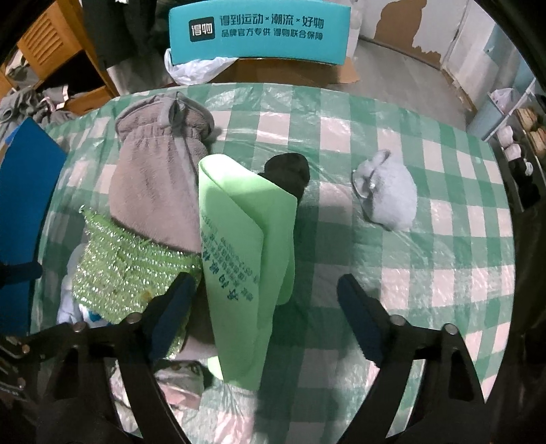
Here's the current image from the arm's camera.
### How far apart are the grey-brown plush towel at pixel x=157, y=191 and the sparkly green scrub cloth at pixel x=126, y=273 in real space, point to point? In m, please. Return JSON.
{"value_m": 0.06}

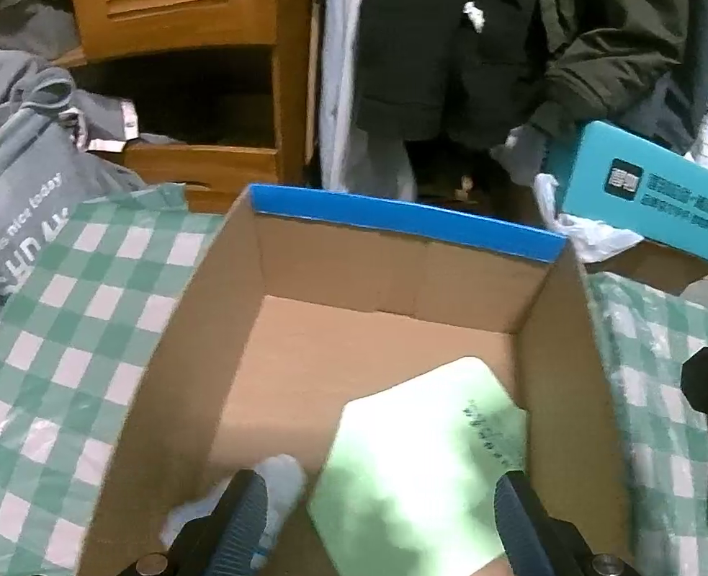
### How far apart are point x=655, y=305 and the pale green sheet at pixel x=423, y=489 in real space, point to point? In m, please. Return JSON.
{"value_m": 0.30}

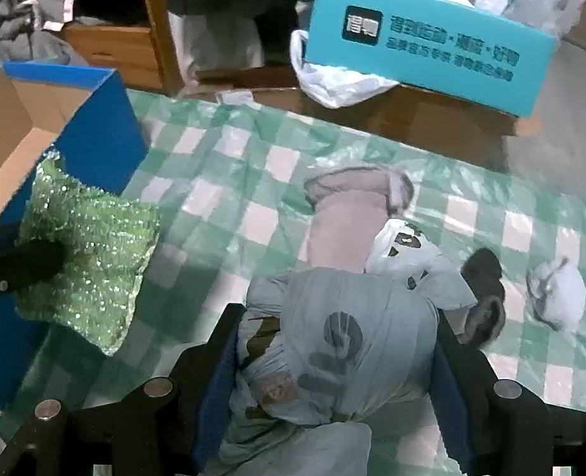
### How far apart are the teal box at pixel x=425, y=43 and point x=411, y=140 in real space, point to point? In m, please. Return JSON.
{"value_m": 0.19}

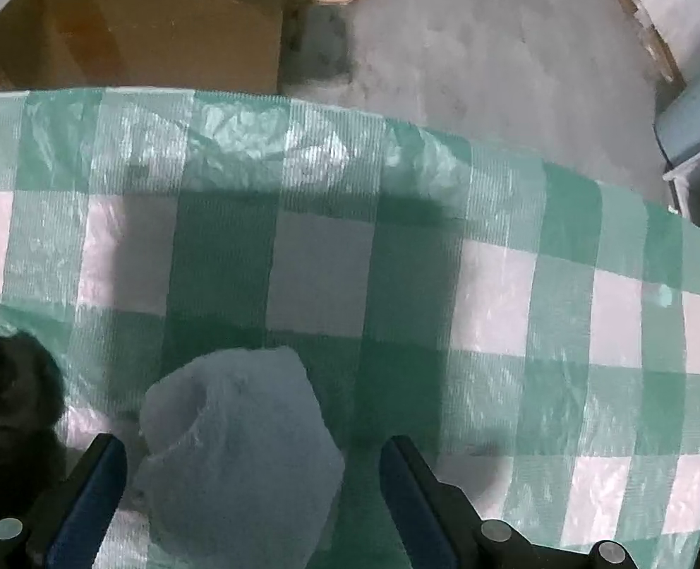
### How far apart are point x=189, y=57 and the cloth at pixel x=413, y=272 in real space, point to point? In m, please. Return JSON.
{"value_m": 0.36}

